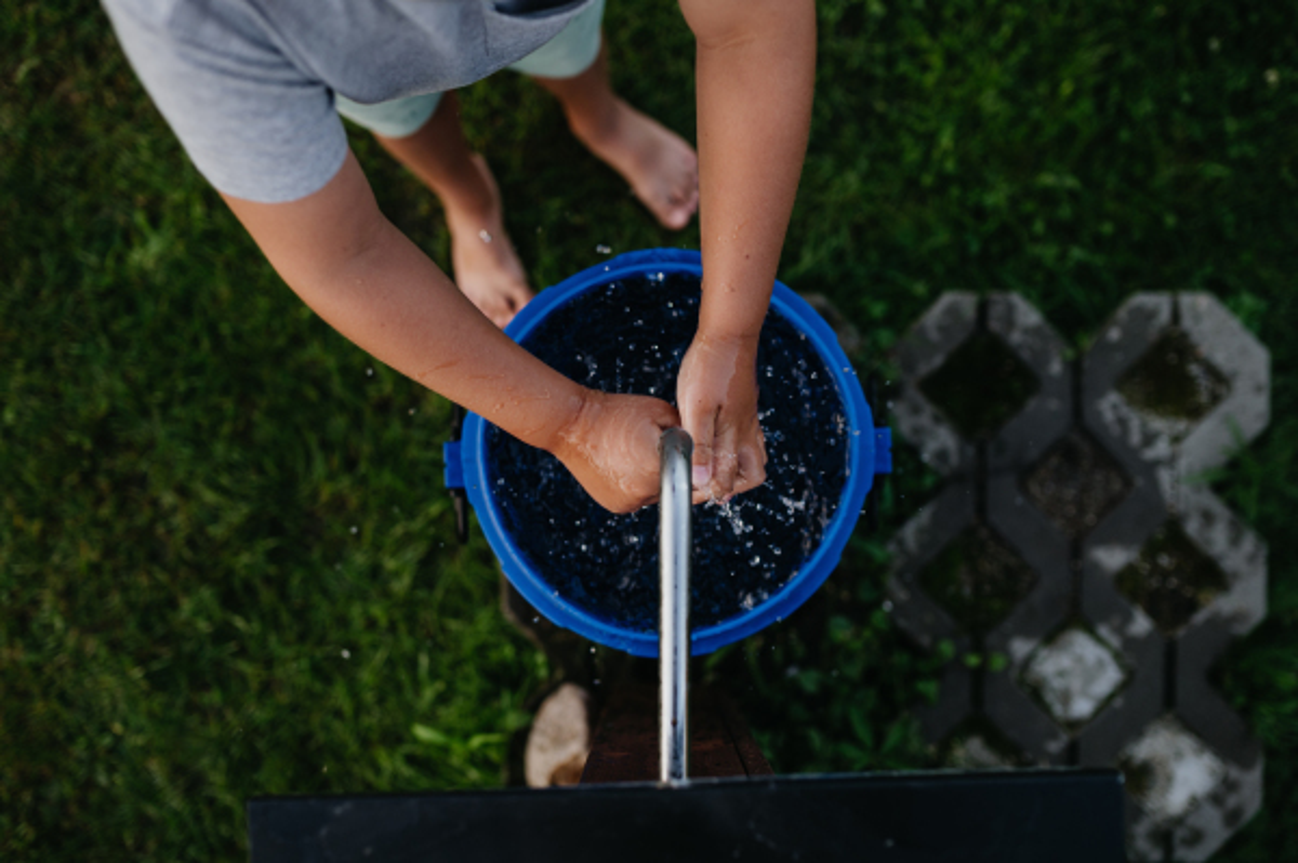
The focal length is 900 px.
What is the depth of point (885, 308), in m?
1.05
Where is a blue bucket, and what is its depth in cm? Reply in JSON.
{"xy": [745, 621], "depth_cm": 73.1}
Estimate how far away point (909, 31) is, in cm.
109.5
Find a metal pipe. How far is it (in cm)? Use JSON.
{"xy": [676, 606], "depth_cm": 55.1}
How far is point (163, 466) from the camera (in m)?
1.10
